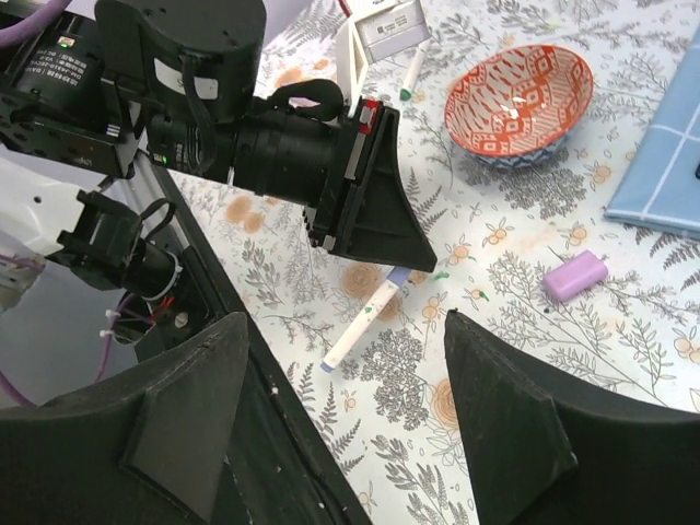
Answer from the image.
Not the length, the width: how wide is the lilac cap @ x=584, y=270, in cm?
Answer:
roughly 2.3 centimeters
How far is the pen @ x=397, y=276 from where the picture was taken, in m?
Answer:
roughly 0.335 meters
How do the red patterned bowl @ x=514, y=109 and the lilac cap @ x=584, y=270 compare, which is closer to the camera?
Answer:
the lilac cap
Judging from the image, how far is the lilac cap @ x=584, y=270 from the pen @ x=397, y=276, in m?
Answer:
roughly 0.135 meters
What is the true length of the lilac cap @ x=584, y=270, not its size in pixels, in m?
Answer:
roughly 0.042 meters
